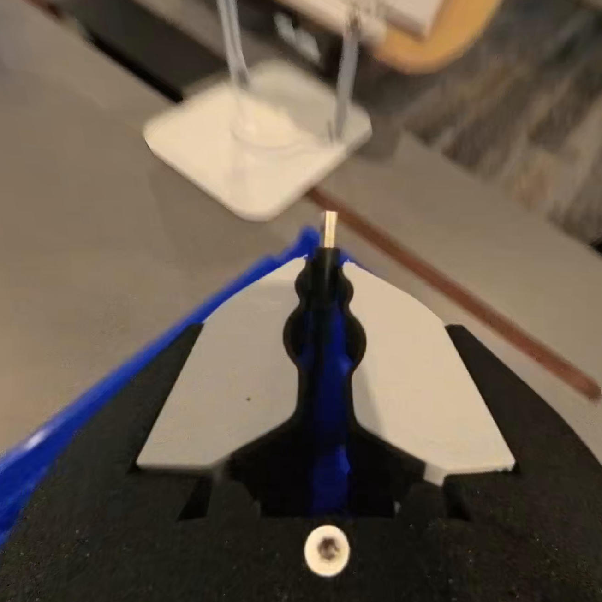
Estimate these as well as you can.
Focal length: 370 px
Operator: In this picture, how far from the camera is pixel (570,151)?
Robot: The distance from the camera to pixel (570,151) is 1617 mm.
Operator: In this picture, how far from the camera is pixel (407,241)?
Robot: The distance from the camera to pixel (407,241) is 376 mm.
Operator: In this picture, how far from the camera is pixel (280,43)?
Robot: The distance from the camera to pixel (280,43) is 1739 mm.
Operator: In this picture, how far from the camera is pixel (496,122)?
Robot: The distance from the camera to pixel (496,122) is 1655 mm.
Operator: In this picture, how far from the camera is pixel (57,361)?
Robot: The distance from the camera to pixel (57,361) is 287 mm.
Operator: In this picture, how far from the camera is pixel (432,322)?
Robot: The distance from the camera to pixel (432,322) is 93 mm.
